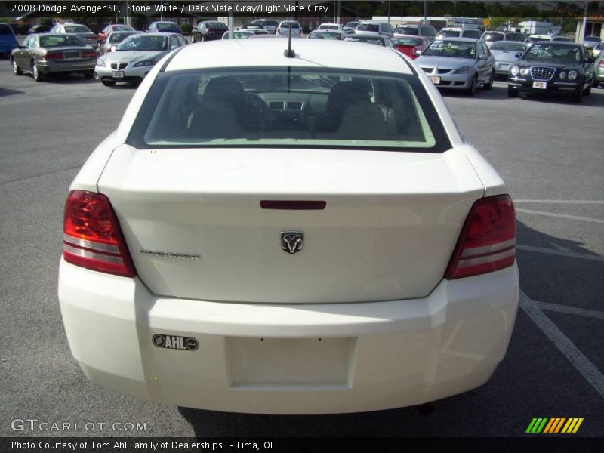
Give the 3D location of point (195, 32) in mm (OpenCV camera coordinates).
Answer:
(-5289, -9694, 31906)

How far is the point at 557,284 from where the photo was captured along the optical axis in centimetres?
479

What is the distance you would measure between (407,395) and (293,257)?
28.1 inches

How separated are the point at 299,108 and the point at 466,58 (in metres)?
16.4

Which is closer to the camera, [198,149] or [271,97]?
[198,149]

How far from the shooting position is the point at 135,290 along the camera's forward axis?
7.93 ft

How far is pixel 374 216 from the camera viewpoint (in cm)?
233

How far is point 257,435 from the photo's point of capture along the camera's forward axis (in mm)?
2982

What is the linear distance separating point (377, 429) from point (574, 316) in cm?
194

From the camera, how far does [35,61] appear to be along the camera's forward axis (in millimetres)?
20703

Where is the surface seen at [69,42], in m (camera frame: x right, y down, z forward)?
(-7.82, -6.20, 21.56)

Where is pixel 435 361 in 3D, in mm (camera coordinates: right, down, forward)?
(507, 513, 2436)

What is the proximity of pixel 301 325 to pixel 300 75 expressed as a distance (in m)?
1.63

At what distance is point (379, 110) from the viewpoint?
11.0 ft

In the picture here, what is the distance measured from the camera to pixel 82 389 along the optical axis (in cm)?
327

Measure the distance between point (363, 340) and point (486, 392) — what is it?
51.9 inches

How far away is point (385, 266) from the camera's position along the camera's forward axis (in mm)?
2396

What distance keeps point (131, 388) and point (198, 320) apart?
448 millimetres

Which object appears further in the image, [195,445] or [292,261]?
[195,445]

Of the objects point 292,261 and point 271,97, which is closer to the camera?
point 292,261

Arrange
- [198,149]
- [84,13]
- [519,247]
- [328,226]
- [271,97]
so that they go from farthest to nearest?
[84,13], [519,247], [271,97], [198,149], [328,226]

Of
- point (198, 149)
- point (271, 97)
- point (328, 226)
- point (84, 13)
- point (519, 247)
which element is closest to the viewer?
point (328, 226)

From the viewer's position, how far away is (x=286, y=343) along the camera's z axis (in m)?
2.37
